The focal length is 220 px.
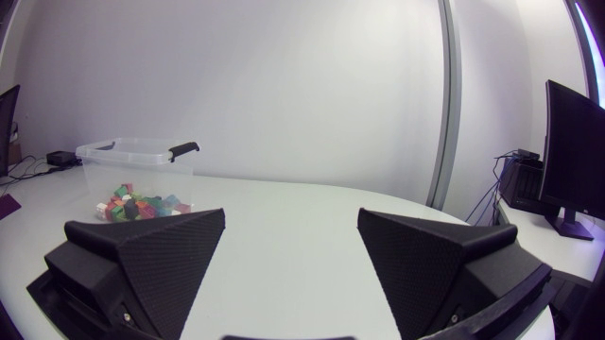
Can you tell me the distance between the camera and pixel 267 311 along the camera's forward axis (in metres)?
0.238

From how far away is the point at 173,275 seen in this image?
6.4 centimetres

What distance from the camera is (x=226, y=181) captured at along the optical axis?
75.1 centimetres

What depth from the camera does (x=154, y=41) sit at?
0.665 meters

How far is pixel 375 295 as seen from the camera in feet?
0.885

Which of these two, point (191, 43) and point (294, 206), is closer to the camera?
point (294, 206)

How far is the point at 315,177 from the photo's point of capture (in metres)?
0.828

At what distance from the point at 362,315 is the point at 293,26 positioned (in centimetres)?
86.0

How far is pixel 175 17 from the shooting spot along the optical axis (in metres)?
0.650

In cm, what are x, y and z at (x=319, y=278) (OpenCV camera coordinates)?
(4.3, 19.7, 31.6)

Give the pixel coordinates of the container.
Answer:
(131, 165)

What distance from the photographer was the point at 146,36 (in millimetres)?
655

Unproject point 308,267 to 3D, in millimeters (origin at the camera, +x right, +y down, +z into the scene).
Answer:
(26, 190, 342)

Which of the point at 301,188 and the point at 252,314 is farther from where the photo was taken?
the point at 301,188

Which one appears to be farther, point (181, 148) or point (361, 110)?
point (361, 110)

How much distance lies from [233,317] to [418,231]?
26.8 cm

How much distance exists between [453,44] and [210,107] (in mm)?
899

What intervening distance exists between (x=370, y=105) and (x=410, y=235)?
2.596 feet
